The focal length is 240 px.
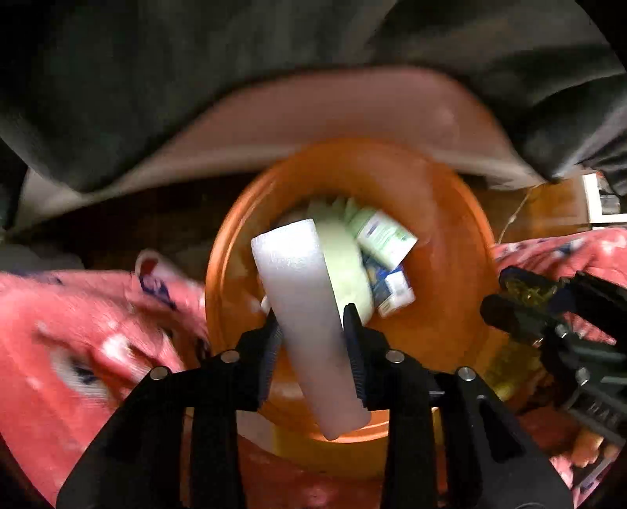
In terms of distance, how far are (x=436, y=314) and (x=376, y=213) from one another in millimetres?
133

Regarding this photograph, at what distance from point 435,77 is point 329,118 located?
0.337 feet

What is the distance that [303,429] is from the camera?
14.6cm

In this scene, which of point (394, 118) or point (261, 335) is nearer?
point (261, 335)

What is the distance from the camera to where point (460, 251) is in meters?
0.20

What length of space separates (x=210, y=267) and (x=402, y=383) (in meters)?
0.11

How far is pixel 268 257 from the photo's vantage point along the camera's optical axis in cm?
9.4

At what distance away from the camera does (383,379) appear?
0.07 m

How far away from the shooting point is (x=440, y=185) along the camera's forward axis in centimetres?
16.7

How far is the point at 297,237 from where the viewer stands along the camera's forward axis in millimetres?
100

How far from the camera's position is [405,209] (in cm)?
23.7

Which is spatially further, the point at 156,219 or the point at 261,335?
the point at 156,219

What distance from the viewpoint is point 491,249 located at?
165mm

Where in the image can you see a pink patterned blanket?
(78, 333)

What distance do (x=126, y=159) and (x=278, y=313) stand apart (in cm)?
8.9

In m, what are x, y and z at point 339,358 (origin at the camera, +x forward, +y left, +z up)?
(0.108, -0.012, -0.050)

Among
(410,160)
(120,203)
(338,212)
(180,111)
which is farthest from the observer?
(120,203)

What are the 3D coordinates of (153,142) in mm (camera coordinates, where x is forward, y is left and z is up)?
(71, 64, 44)
